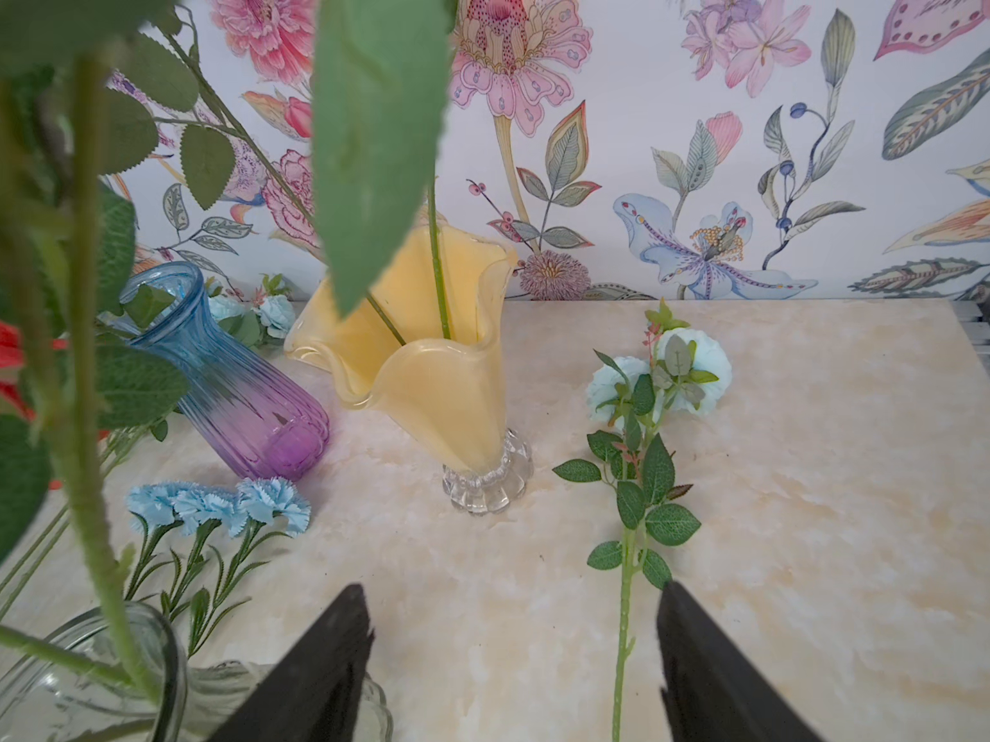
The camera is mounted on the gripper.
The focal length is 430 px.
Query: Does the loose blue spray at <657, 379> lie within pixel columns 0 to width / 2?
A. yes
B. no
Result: B
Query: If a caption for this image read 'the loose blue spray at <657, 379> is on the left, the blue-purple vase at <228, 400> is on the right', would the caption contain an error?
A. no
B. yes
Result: B
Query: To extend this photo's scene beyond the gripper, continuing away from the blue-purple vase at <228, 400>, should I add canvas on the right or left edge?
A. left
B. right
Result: B
